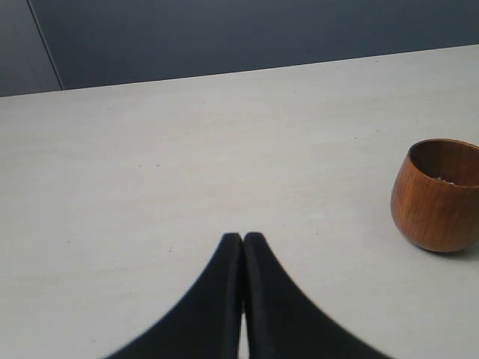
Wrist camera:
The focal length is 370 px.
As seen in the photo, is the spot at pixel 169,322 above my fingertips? no
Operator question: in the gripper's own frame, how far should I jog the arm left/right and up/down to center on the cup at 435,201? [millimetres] 144 to the right, 52 down
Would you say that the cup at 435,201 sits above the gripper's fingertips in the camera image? yes
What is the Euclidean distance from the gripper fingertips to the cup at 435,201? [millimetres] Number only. 212
